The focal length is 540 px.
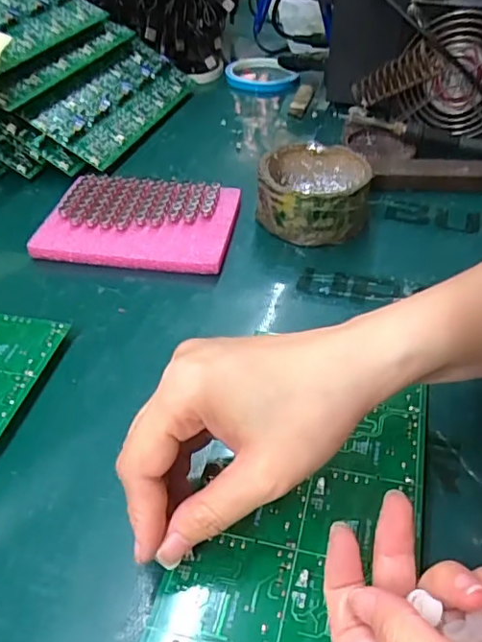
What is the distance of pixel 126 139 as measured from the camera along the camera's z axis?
21.10 inches

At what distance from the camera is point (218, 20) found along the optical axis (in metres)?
0.665

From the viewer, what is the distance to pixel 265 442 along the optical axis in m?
0.207

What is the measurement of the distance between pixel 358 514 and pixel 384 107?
437mm

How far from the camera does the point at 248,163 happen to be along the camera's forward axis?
0.534 m

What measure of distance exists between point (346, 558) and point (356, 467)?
69 mm

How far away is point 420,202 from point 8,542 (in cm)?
40.3

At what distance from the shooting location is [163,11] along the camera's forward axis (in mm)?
628

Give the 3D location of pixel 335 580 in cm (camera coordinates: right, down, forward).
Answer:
(3.7, 10.1, 20.2)

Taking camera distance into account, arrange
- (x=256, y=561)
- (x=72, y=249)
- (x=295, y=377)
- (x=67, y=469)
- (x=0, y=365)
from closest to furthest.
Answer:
1. (x=295, y=377)
2. (x=256, y=561)
3. (x=67, y=469)
4. (x=0, y=365)
5. (x=72, y=249)

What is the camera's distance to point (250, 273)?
1.344 ft

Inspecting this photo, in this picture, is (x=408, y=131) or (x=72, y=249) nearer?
(x=72, y=249)

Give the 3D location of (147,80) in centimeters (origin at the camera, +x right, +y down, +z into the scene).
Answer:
(-9.9, -25.6, 59.7)

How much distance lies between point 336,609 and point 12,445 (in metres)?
0.191

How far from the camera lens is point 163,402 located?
0.685 ft

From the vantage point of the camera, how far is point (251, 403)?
0.207 metres

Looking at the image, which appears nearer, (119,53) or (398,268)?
(398,268)

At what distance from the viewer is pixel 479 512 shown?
0.259 metres

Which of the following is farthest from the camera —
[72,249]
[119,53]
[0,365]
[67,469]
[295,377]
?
[119,53]

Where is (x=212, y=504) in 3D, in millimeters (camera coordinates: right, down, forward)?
(-11, 74, 214)

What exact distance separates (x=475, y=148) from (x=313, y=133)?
0.169 meters

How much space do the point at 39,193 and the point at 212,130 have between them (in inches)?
7.39

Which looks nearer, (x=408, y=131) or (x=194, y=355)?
(x=194, y=355)
